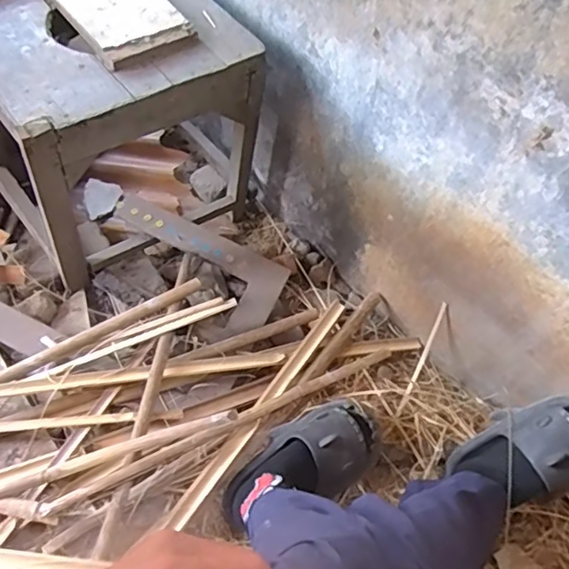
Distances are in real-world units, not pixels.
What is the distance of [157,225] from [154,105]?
32.1 centimetres

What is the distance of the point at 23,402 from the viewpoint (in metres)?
0.96

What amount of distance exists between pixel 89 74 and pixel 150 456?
23.61 inches

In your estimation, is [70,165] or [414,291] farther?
[414,291]

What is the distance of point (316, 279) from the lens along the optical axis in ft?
3.94

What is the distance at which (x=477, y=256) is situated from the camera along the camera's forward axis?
90.3 centimetres

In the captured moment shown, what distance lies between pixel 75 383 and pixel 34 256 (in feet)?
1.01

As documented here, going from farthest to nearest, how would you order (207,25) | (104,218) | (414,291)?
(104,218) → (414,291) → (207,25)

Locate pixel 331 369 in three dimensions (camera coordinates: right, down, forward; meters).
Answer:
(0.084, 0.156, 1.051)

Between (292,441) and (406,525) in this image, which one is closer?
(406,525)

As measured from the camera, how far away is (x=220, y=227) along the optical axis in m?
1.27

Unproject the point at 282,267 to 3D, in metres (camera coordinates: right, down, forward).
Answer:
(-0.006, -0.034, 1.173)

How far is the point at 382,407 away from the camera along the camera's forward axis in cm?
102.8

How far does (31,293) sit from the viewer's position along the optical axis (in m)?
1.09

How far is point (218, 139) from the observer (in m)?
1.39

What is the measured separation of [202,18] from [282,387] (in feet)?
2.09

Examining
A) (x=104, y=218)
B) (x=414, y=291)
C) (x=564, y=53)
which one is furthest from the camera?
(x=104, y=218)

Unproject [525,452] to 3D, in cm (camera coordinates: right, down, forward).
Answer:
(35.9, 25.3, 88.4)

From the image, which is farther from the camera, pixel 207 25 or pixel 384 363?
pixel 384 363

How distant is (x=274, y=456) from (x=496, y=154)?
55.2 centimetres

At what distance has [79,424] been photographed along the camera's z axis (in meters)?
0.92

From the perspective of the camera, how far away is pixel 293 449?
35.76 inches

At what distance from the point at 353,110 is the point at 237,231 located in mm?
443
